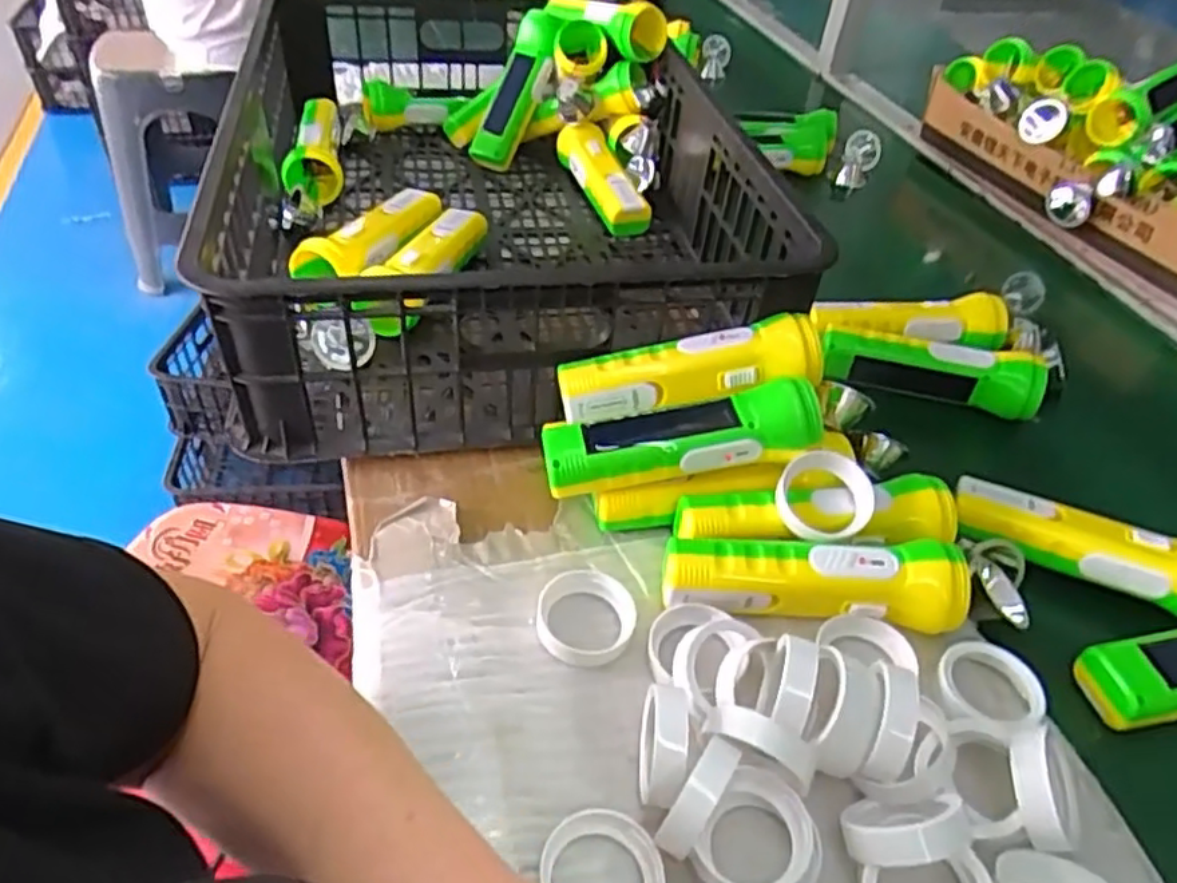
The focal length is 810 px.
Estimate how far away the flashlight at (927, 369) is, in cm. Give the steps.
Endpoints: (823, 364), (1057, 384)
Physical size ≈ 17.6 cm
Apparent size = √((1057 - 823)² + (384 - 364)²) = 235 px
Depth = focal length · physical size / apparent size = 810 · 17.6 / 235 = 60.7 cm
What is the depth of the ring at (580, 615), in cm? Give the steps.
Endpoints: (535, 618), (637, 618)
Physical size ≈ 5.7 cm
Apparent size = 637 - 535 = 102 px
Depth = focal length · physical size / apparent size = 810 · 5.7 / 102 = 45.3 cm
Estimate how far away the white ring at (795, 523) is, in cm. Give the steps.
Endpoints: (773, 498), (875, 498)
Physical size ≈ 5.9 cm
Apparent size = 875 - 773 = 102 px
Depth = focal length · physical size / apparent size = 810 · 5.9 / 102 = 46.9 cm
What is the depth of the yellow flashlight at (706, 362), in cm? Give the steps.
Endpoints: (558, 390), (821, 345)
Physical size ≈ 16.6 cm
Apparent size = √((821 - 558)² + (390 - 345)²) = 267 px
Depth = focal length · physical size / apparent size = 810 · 16.6 / 267 = 50.4 cm
